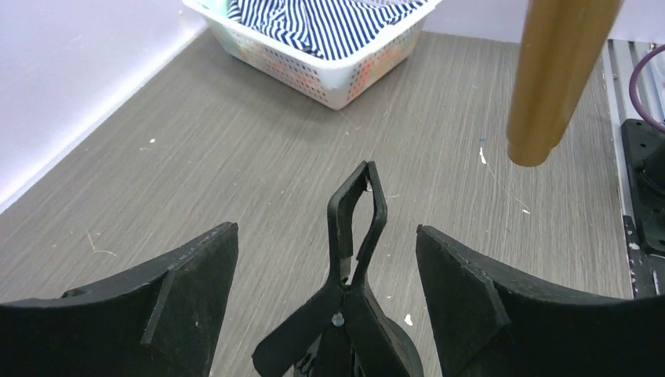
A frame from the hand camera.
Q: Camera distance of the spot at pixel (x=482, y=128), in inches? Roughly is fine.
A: Maybe 18 inches.
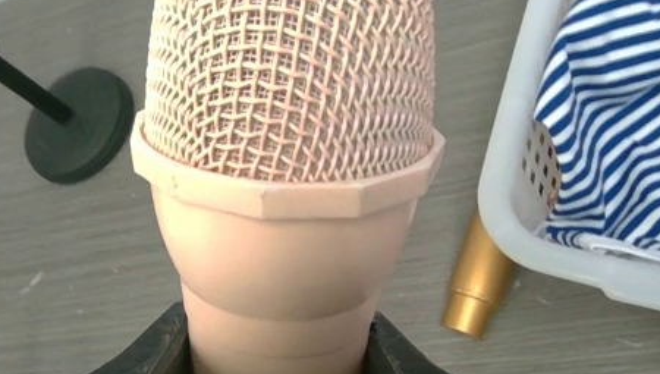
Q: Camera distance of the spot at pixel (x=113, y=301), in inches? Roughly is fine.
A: Maybe 18 inches.
